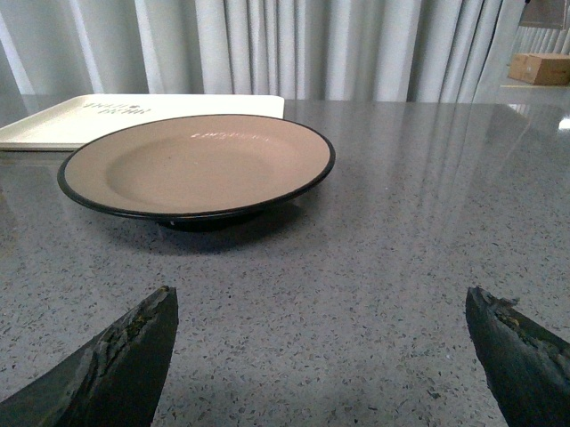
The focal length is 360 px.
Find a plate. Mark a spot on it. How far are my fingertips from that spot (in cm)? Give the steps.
Where the fingertips would meet: pixel (313, 297), depth ≈ 10.0 cm
Plate: pixel (199, 168), depth ≈ 35.0 cm
Forward = object depth - fingertip depth = 35.0 - 10.0 = 25.0 cm
Right of the fingertips ≈ -9.3 cm
Down from the fingertips ≈ -7.1 cm
Straight-line distance = √(forward² + right² + down²) = √(25.0² + (-9.3)² + (-7.1)²) = 27.6 cm
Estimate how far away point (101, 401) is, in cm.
6.6
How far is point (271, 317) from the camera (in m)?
0.207
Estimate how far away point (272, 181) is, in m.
0.322
